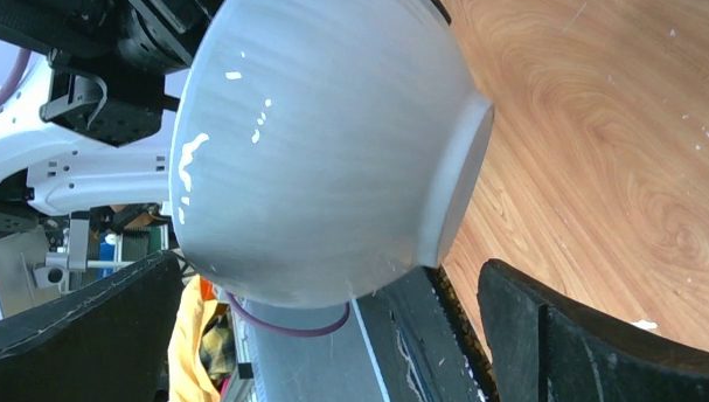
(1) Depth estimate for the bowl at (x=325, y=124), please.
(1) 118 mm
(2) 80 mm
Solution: (1)
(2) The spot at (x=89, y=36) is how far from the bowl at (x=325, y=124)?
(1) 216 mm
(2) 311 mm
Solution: (1)
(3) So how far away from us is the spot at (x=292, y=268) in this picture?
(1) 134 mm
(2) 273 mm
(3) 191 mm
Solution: (1)
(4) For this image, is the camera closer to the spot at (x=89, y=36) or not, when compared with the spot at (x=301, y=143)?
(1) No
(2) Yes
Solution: (1)
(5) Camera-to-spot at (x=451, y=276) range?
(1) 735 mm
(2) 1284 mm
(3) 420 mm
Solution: (3)
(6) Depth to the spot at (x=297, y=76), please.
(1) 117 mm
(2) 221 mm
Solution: (1)
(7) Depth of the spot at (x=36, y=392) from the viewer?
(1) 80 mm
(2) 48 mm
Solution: (1)
